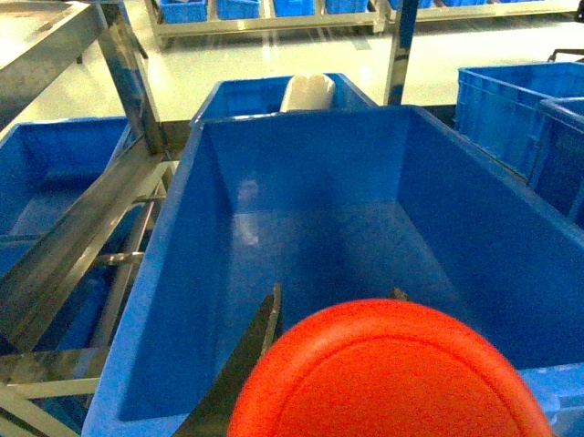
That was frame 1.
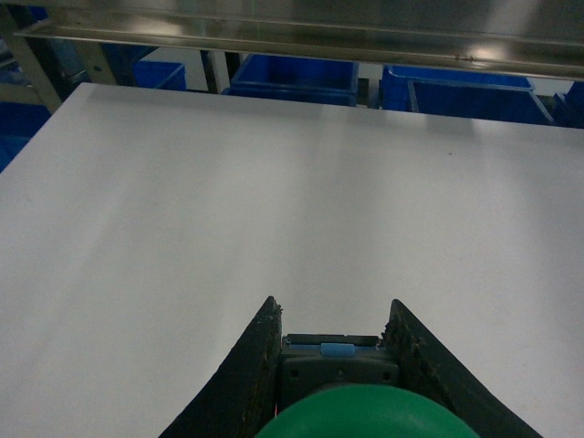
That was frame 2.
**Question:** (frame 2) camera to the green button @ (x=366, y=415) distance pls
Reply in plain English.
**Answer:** That's 6.1 cm.

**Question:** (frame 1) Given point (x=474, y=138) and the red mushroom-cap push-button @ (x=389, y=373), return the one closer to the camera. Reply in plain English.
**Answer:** The closer one is the red mushroom-cap push-button @ (x=389, y=373).

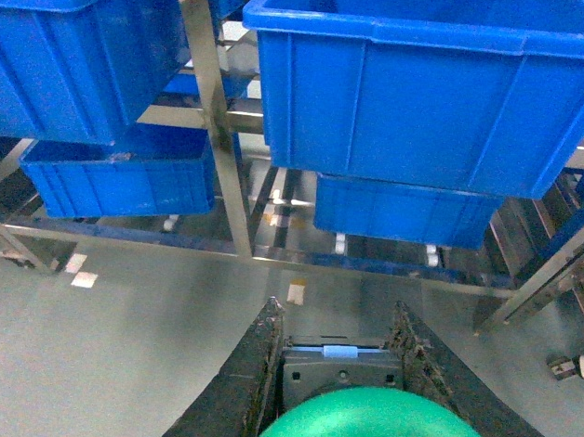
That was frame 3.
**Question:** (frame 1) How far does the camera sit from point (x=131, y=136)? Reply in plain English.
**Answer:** Maybe 100.8 cm.

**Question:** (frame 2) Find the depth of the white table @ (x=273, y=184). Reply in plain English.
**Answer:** It's roughly 38.4 cm from the lens.

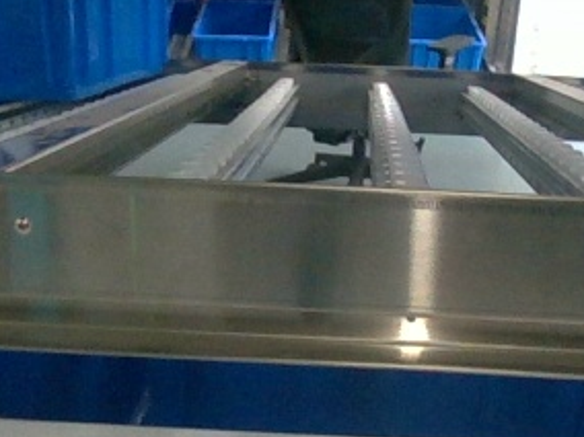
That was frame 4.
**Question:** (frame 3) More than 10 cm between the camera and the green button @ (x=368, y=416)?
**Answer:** No

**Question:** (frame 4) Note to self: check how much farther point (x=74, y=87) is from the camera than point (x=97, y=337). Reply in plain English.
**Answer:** Just about 50.4 cm.

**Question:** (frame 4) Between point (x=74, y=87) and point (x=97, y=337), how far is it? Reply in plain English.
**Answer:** About 56.2 cm.

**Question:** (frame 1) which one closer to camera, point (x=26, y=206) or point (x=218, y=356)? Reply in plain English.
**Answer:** Point (x=218, y=356).

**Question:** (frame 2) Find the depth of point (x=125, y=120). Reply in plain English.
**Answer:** Estimated at 45.0 cm.

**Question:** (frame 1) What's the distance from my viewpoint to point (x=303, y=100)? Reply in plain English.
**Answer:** Roughly 87.8 cm from the viewpoint.

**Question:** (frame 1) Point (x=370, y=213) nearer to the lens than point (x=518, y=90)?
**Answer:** Yes

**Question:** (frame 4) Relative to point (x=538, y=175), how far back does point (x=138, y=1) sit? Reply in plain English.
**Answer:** Point (x=138, y=1) is 37.9 cm farther back.

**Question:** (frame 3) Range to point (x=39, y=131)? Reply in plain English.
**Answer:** About 46.2 cm.

